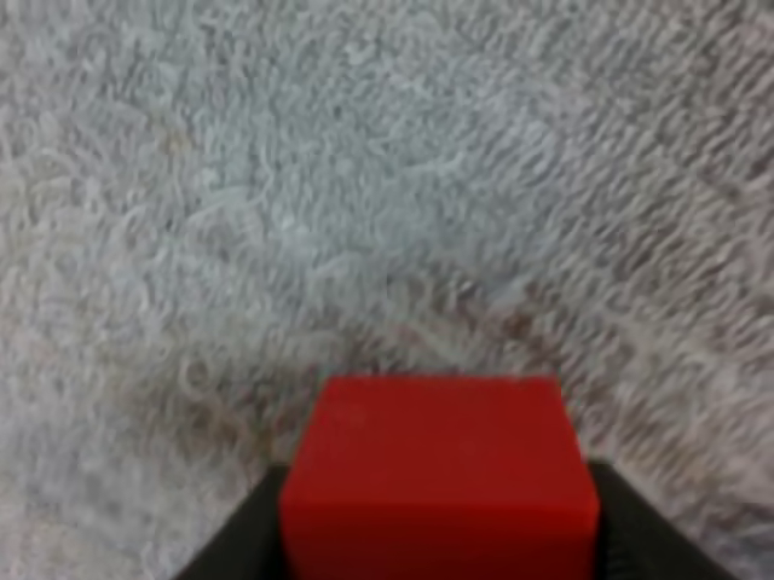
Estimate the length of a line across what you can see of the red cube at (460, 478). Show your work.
Real size ≈ 3.8 cm
Edges: (288, 478), (590, 478)
Size in pixels = 590 - 288 = 302 px
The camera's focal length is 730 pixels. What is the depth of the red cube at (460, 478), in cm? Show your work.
Depth = focal length · real size / size in pixels = 730 · 3.8 / 302 = 9.2 cm
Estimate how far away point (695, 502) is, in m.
0.124
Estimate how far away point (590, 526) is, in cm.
8.5
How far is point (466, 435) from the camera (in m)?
0.100
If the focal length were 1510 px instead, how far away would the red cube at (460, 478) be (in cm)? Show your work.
Depth = focal length · real size / size in pixels = 1510 · 3.8 / 302 = 19.0 cm
